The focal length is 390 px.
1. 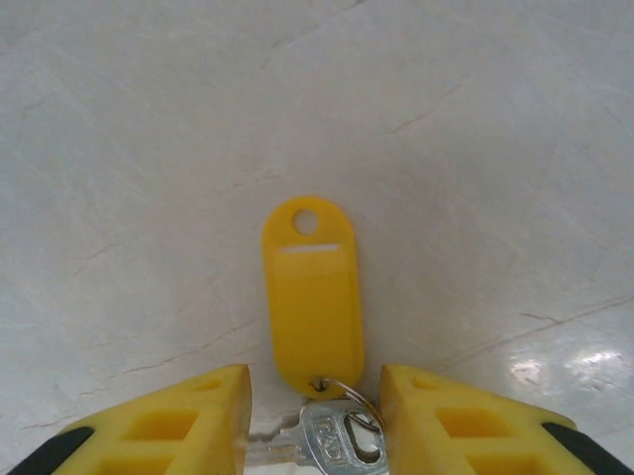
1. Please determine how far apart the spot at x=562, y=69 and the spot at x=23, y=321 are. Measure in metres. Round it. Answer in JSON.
{"value_m": 0.15}
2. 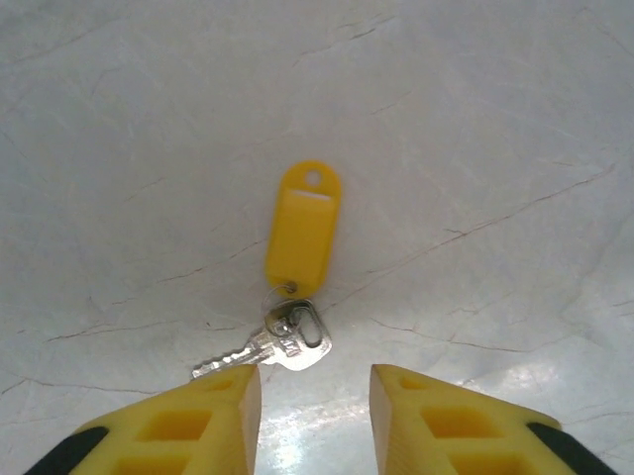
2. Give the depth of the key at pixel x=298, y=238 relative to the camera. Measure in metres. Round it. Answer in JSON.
{"value_m": 0.14}
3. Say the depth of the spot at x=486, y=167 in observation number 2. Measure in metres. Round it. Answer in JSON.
{"value_m": 0.14}
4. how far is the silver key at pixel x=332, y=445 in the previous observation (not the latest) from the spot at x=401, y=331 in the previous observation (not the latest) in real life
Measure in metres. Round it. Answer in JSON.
{"value_m": 0.03}
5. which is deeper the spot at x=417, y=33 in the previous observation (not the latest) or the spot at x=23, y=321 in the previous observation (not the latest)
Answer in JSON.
{"value": "spot at x=23, y=321 in the previous observation (not the latest)"}
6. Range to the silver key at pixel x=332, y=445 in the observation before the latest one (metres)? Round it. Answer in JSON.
{"value_m": 0.10}
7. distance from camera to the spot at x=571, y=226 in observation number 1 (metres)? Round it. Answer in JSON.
{"value_m": 0.08}
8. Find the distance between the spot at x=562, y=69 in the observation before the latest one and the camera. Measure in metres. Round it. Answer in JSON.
{"value_m": 0.08}
